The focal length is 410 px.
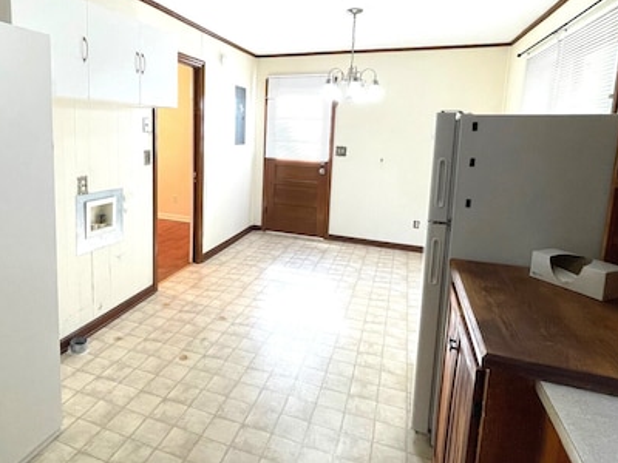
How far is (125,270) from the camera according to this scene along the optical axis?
309 cm

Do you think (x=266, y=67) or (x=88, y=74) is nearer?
(x=88, y=74)

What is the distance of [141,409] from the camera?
2151 mm

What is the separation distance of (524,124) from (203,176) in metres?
3.11

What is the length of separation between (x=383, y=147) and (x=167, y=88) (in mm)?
3026

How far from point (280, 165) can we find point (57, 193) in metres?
3.48

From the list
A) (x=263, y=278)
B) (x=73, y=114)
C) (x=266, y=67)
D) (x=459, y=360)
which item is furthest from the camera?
(x=266, y=67)

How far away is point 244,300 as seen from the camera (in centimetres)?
358

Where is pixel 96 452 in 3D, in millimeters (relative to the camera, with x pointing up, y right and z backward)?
(-1001, -983, -1856)

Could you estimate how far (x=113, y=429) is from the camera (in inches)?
78.8

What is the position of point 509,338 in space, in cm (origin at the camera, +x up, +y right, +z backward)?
(-27, 50, -122)

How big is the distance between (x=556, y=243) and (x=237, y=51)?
4.00 m

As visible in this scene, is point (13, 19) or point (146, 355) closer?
point (13, 19)

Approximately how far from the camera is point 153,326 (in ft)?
9.82

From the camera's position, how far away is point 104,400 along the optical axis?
7.15ft

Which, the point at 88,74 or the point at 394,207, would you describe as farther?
the point at 394,207

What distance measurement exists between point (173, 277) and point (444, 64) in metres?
3.80

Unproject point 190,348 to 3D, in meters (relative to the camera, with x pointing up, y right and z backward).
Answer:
(-0.77, -0.82, -2.76)

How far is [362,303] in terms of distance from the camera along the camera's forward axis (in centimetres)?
375

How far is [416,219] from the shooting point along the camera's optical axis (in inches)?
207

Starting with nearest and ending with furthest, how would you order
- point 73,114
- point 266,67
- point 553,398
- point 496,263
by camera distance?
point 553,398, point 496,263, point 73,114, point 266,67

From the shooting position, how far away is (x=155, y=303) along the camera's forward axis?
3.37 metres

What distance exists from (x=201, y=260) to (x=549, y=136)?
349 cm
